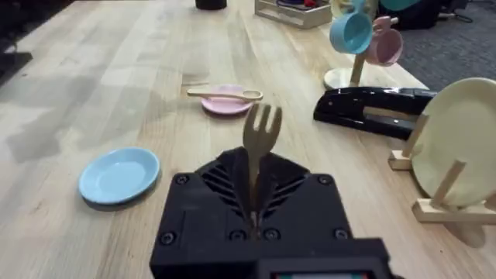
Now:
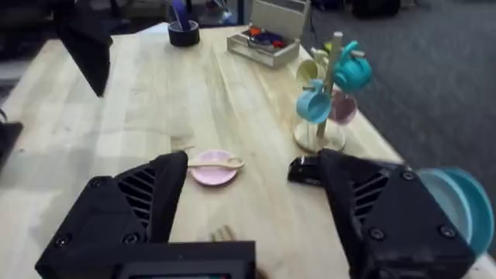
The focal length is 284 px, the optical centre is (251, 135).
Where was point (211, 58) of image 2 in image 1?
[236, 19]
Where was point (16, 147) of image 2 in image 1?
[20, 72]
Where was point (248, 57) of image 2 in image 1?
[276, 19]
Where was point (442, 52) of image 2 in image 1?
[485, 65]
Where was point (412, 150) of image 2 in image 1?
hidden
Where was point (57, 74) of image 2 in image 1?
[78, 23]
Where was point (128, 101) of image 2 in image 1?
[143, 45]
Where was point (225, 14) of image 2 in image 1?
hidden
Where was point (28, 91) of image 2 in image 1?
[46, 33]
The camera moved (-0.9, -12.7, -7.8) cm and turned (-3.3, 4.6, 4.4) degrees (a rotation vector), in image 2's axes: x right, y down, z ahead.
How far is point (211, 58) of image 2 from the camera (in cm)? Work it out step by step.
Same point in image 1: (236, 19)
Lens distortion: small
Corrected for the turn = (236, 19) rotated by (3.3, -4.6, -4.4) degrees = (202, 1)
Shift in y = 1 - 58 = -57 px
Pixels from centre = 1 - 135 = -134 px
Depth = (focal length × move down - pixels from centre × move ahead) / shift = (284 × (-12.7) - (-134) × (-7.8)) / (-57) = (-3606.8 - 1045.2) / (-57) = -4652 / (-57) = 81.6 cm
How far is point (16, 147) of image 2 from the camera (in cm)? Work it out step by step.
Same point in image 1: (20, 72)
Lens distortion: small
Corrected for the turn = (20, 72) rotated by (3.3, -4.6, -4.4) degrees = (-30, 70)
Shift in y = 70 - 147 = -77 px
Pixels from centre = 70 - 135 = -65 px
Depth = (focal length × move down - pixels from centre × move ahead) / shift = (284 × (-12.7) - (-65) × (-7.8)) / (-77) = (-3606.8 - 507) / (-77) = -4113.8 / (-77) = 53.4 cm
